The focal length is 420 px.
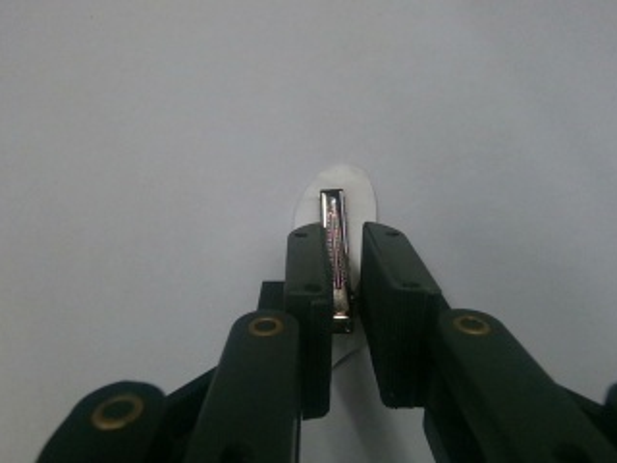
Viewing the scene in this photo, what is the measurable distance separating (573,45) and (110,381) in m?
0.171

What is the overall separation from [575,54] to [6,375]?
0.632 ft

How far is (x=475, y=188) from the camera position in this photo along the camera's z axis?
120 millimetres

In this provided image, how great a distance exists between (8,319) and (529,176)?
0.152 metres

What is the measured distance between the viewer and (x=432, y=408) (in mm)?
72

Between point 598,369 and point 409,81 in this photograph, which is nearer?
point 598,369

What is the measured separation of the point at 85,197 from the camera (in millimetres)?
126

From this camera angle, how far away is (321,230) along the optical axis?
0.097 metres

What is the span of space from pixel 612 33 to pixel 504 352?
0.431 feet

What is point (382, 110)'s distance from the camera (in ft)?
0.433

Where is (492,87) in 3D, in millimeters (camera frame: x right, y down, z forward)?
(58, -45, 133)

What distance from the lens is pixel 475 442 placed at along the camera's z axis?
0.058m

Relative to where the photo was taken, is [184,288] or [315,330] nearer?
[315,330]

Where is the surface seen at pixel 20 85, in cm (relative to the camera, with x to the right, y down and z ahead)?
(-10.2, -5.2, 14.5)

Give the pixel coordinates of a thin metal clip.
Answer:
(332, 240)

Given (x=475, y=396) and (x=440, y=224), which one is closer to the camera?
(x=475, y=396)

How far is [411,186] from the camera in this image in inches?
4.79

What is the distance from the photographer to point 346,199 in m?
0.107
